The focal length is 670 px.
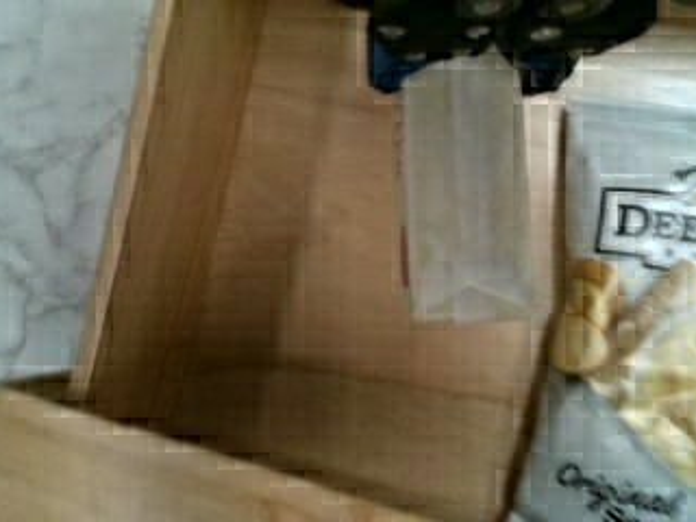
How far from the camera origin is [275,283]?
1.058ft

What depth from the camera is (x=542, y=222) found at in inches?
11.74

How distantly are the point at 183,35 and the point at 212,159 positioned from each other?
6.3 centimetres

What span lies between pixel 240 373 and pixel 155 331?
5.3cm

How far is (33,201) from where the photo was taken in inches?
15.27

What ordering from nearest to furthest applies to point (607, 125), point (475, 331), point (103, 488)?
1. point (103, 488)
2. point (607, 125)
3. point (475, 331)

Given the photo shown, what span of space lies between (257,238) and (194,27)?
0.339 ft

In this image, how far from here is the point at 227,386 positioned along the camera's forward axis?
12.81 inches

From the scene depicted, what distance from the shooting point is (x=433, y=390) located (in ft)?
1.003

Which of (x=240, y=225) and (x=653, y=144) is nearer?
(x=653, y=144)

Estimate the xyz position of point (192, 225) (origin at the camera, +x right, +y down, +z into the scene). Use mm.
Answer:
(-70, -16, 300)

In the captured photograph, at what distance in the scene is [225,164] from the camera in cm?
32.0

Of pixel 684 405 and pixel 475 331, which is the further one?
pixel 475 331

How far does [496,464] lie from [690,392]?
0.286ft

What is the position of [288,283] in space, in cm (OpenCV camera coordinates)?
(-2.9, 1.1, 32.2)

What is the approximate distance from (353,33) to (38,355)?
25.3cm

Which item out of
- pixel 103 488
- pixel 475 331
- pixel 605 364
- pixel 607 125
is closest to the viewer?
pixel 103 488

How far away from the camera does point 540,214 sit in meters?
0.299

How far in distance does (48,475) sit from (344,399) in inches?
5.15

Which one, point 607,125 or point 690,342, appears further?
point 607,125

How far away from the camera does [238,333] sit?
32.5 cm

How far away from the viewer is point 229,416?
0.325 meters

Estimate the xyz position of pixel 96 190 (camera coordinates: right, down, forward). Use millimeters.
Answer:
(-143, -40, 378)
